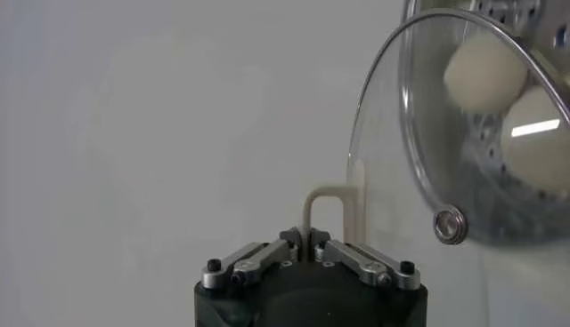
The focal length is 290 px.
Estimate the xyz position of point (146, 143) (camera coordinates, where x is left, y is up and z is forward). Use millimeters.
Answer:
(258, 39, 538)

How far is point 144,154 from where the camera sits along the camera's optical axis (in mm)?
538

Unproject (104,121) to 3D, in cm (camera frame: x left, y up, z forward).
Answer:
(33.8, 8.1, 54.0)

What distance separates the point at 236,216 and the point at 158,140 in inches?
7.90

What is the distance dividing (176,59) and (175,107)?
91 mm

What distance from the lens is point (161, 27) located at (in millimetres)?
538

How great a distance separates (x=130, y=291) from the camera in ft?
1.755

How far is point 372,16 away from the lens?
54.9cm

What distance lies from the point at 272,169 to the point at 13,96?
505 mm

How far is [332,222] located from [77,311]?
19.71 inches

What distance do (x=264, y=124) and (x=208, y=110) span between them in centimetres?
10.4

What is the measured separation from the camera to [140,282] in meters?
0.534

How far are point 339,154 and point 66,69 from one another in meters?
0.532

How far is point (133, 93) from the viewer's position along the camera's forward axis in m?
0.539

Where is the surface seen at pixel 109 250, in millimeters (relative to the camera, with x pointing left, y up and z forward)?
(329, -158, 539)

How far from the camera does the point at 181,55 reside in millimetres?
538

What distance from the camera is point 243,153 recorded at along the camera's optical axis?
1.741ft

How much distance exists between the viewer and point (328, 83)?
539mm
